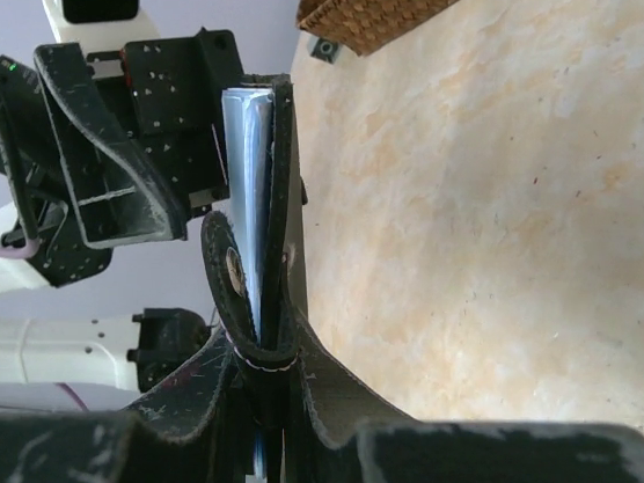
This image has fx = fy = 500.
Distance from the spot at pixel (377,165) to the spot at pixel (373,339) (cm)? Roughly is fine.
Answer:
I'd say 16 centimetres.
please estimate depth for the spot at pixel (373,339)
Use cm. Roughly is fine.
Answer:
40 centimetres.
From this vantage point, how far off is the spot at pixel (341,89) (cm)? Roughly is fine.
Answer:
Approximately 57 centimetres.
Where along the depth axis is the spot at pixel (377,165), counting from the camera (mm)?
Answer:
It's roughly 455 millimetres from the lens.
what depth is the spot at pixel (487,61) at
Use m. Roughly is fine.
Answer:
About 0.35 metres from the camera.
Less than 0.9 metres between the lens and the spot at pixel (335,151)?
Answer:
yes
